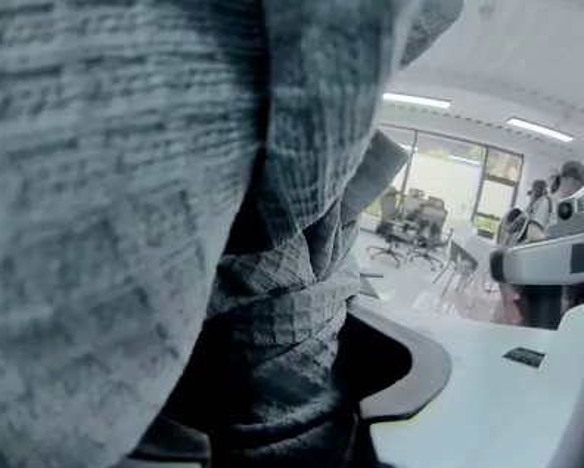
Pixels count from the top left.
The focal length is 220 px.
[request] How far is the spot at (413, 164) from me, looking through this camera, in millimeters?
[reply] Its depth is about 4826 mm.
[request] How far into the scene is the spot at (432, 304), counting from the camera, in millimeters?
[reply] Close to 2509 mm.
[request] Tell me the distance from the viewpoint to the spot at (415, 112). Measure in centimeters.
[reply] Maybe 436.0 cm.
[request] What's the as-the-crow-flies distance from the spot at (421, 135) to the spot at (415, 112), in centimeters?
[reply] Around 53.8 cm.
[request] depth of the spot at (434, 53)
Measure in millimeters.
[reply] It's roughly 2128 mm from the lens.
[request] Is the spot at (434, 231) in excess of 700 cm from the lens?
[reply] no
